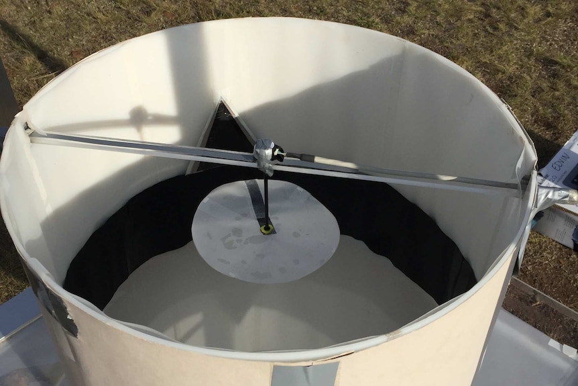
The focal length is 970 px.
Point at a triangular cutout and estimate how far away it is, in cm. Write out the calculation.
Pixel: (223, 135)
Edges: (190, 173), (239, 117)
Apparent size = √((239 - 190)² + (173 - 117)²) = 74 px
Real size ≈ 14.7 cm
Distance from the camera = focal length · real size / apparent size = 970 · 14.7 / 74 = 192.7 cm
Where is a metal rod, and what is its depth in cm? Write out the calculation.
Pixel: (288, 162)
Edges: (30, 135), (523, 188)
Apparent size = √((523 - 30)² + (188 - 135)²) = 496 px
Real size ≈ 80.0 cm
Distance from the camera = focal length · real size / apparent size = 970 · 80.0 / 496 = 156.5 cm
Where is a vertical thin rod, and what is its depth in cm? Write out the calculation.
Pixel: (266, 202)
Edges: (265, 173), (267, 229)
Apparent size = √((267 - 265)² + (229 - 173)²) = 56 px
Real size ≈ 9.7 cm
Distance from the camera = focal length · real size / apparent size = 970 · 9.7 / 56 = 168.0 cm
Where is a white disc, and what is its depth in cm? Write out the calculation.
Pixel: (256, 248)
Edges: (192, 227), (338, 239)
Apparent size = √((338 - 192)² + (239 - 227)²) = 146 px
Real size ≈ 26.2 cm
Distance from the camera = focal length · real size / apparent size = 970 · 26.2 / 146 = 174.1 cm
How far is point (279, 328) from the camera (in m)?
1.836
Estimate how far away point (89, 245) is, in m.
1.782
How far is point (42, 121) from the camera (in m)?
1.566
